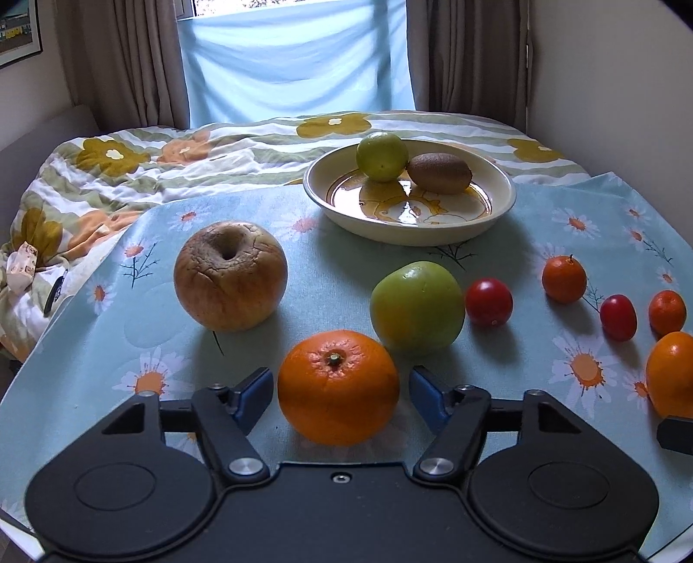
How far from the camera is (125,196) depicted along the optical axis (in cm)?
84.8

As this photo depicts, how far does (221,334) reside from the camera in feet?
0.694

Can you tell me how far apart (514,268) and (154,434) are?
259 mm

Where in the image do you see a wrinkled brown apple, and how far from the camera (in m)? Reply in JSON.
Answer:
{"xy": [231, 274], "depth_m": 0.171}

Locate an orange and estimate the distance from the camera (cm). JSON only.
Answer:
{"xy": [338, 388], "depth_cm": 12.5}

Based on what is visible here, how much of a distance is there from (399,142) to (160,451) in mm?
335

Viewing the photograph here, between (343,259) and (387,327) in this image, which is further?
(343,259)

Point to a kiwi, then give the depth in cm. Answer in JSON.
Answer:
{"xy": [440, 173], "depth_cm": 29.1}

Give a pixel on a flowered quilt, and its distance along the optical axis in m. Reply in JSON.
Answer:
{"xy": [130, 173], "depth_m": 0.921}

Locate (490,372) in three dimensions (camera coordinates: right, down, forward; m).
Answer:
(0.089, 0.043, 0.175)

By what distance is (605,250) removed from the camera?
245 millimetres

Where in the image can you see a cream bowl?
(498, 207)

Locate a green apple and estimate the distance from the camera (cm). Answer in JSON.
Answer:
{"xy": [417, 307], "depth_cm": 16.3}

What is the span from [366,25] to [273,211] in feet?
4.790

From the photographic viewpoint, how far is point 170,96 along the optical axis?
1213 millimetres

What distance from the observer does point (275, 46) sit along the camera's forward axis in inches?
46.12

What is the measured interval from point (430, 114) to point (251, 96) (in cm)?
89.3

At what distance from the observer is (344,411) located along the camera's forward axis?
0.404ft

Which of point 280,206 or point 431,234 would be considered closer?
point 431,234

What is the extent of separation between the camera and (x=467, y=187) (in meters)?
0.311

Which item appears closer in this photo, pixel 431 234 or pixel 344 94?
pixel 431 234

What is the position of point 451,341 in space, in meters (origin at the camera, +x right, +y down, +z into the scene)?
(0.062, 0.023, 0.174)

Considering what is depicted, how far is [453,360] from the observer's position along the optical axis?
18.4 cm
